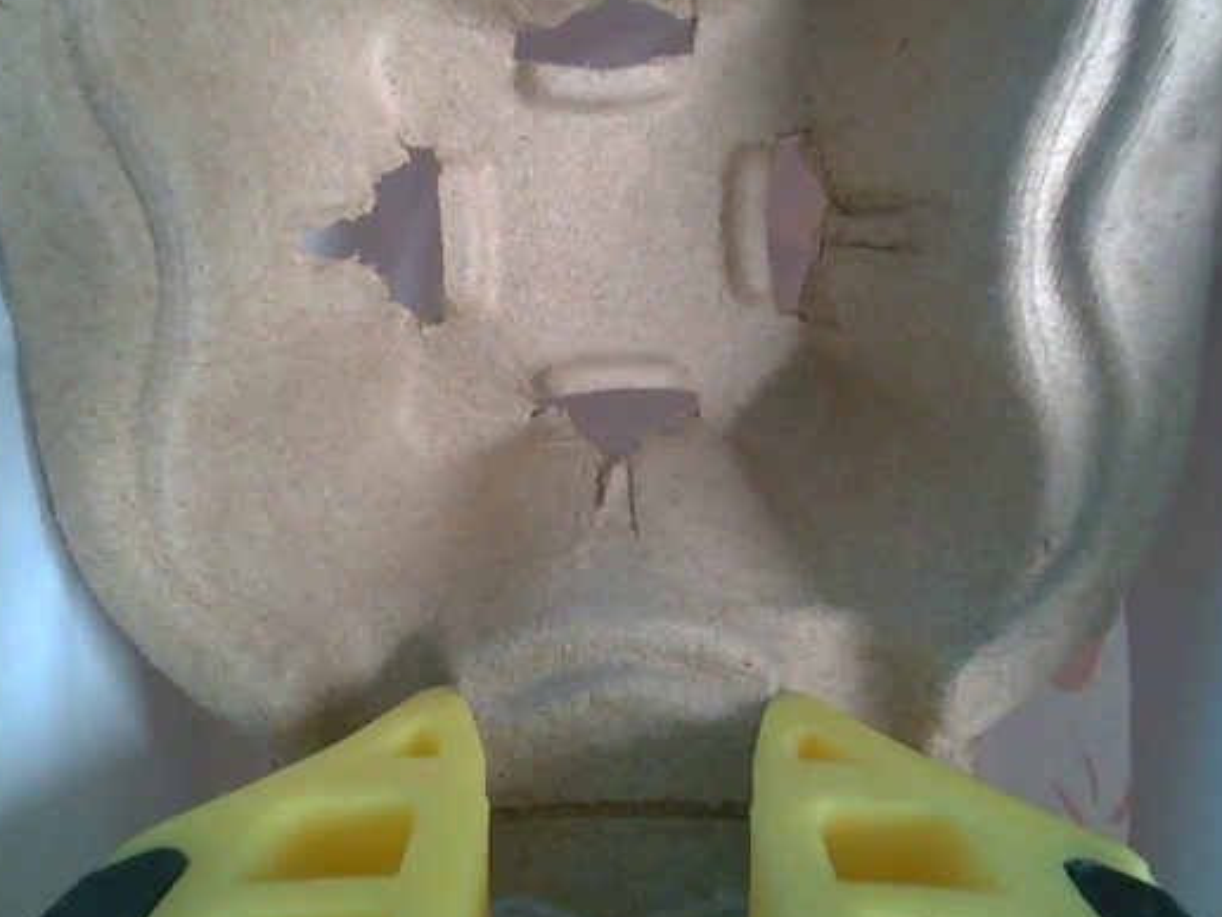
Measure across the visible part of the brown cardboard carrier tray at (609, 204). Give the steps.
Physical size ≈ 10.4 cm
Opposite edges: (31, 417), (1190, 417)
Size in pixels = 1190 − 31 = 1159 px
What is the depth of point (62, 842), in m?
0.087
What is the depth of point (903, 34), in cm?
9.6
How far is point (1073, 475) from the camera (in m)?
0.083
